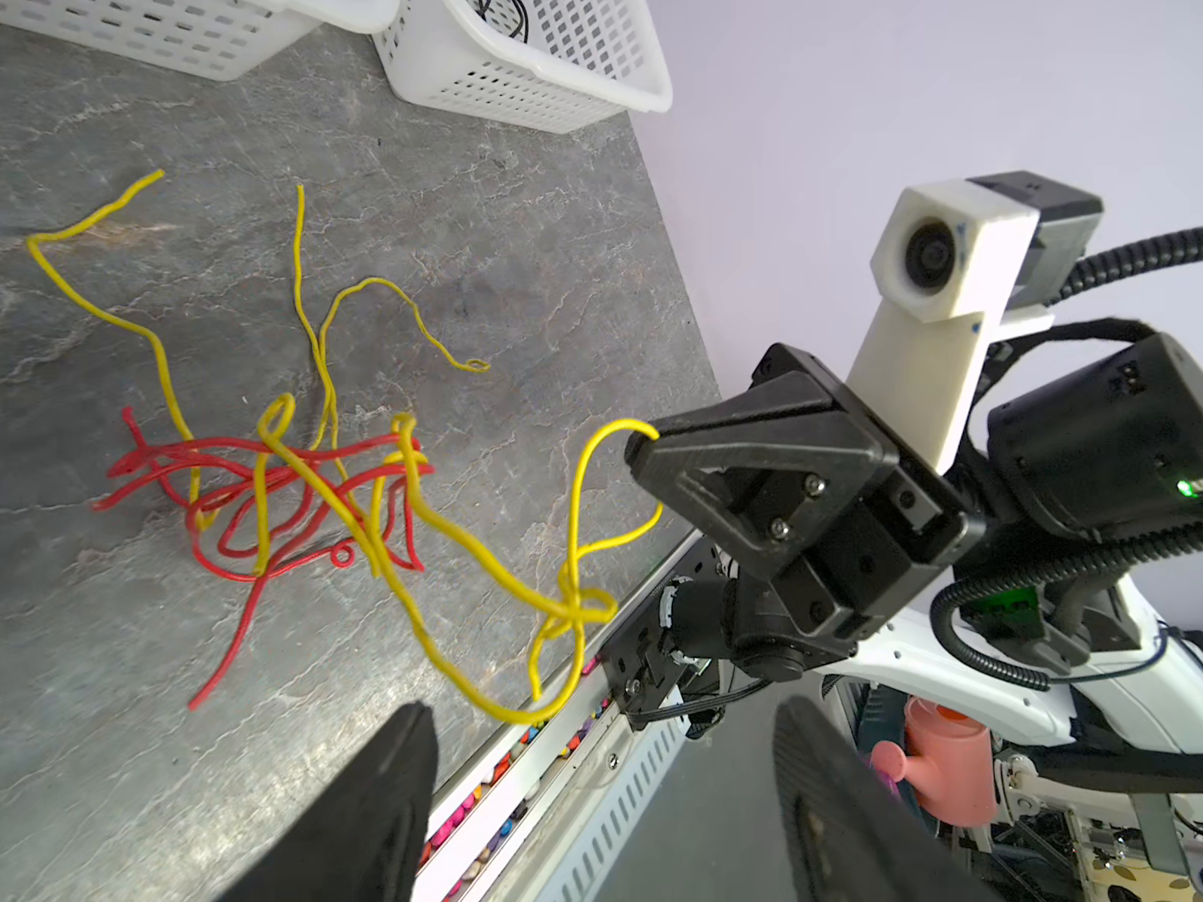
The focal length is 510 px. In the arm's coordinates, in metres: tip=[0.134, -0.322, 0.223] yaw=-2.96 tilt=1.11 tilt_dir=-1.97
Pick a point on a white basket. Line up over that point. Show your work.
White basket: at (213, 38)
Going straight down, the gripper lands at: (234, 698)
Error right in the picture ≈ -0.082 m
Error up in the picture ≈ 0.254 m
Picture right, in the arm's axes = (cos(yaw), sin(yaw)) = (cos(-2.96), sin(-2.96)) = (-0.984, -0.181)
Picture up, in the arm's axes = (-sin(yaw), cos(yaw)) = (0.181, -0.984)
Move = error right * picture right + error up * picture up = -0.082 * (-0.984, -0.181) + 0.254 * (0.181, -0.984) = (0.127, -0.235) m
Goal = tip + move = (0.134, -0.322) + (0.127, -0.235) = (0.261, -0.557) m
Length of the move = sqrt(0.127^2 + (-0.235)^2) = 0.267 m
Lined up before moving (within 0.02 m)? 0.267 >= 0.02, so no
